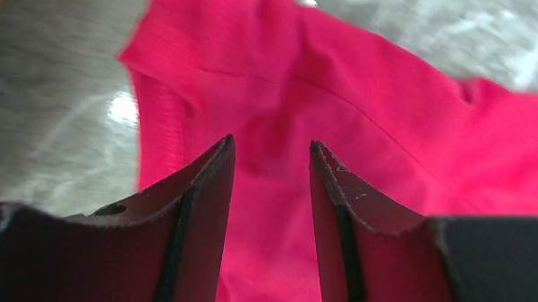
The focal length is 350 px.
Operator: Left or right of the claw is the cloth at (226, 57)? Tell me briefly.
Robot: That's left.
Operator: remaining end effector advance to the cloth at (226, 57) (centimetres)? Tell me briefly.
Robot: 4.5 cm along the approach axis.
